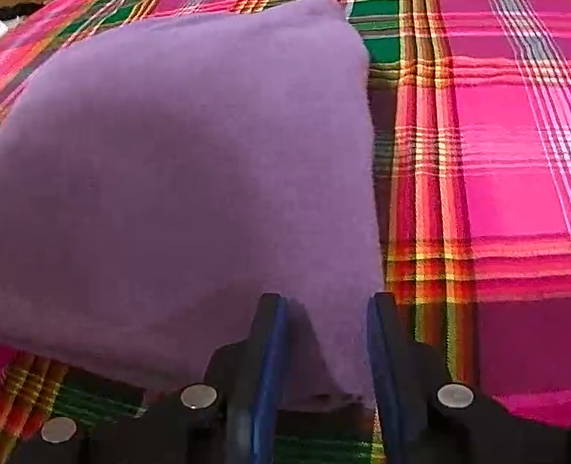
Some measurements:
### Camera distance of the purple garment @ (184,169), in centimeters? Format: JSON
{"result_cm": 16.2}

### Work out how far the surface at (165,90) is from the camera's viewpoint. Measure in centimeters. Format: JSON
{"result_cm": 18.4}

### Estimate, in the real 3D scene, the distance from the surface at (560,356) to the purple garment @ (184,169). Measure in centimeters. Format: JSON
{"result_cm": 14.1}

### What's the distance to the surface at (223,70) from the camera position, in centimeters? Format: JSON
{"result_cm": 18.7}

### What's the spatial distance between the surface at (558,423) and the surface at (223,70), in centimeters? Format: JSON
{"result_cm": 18.0}

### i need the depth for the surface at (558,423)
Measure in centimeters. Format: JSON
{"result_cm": 11.0}

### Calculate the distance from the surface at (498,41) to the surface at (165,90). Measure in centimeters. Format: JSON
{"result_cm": 20.5}

